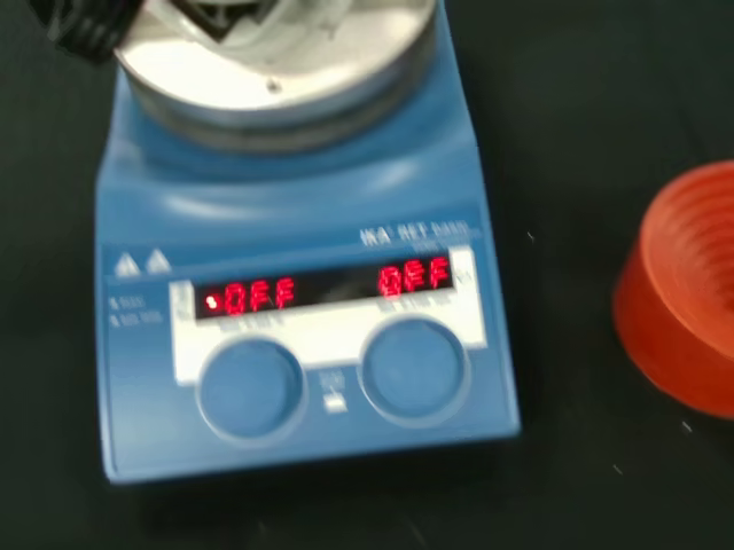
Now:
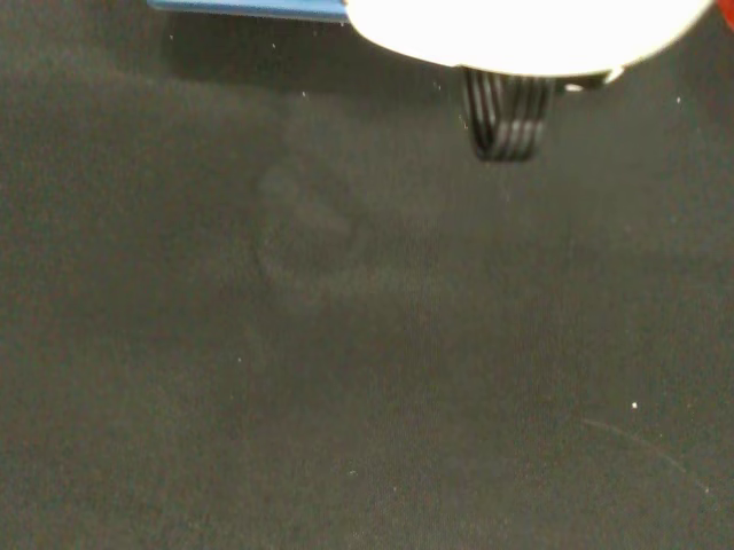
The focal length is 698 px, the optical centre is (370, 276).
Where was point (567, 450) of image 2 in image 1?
out of view
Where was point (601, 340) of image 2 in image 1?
out of view
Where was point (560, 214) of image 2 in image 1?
out of view
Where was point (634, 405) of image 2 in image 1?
out of view
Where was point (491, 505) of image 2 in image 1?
out of view
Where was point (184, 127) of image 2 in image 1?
out of view
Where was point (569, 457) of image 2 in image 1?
out of view
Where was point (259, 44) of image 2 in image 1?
[224, 492]
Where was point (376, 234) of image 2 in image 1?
out of view
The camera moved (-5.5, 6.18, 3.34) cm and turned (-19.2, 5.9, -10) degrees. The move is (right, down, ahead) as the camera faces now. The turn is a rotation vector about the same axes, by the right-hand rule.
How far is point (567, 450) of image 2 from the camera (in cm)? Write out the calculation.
Match in image 1: out of view, so can't triangulate
Estimated depth ≈ 24.0 cm
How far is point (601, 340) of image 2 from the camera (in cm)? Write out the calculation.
Match in image 1: out of view, so can't triangulate
Estimated depth ≈ 24.8 cm
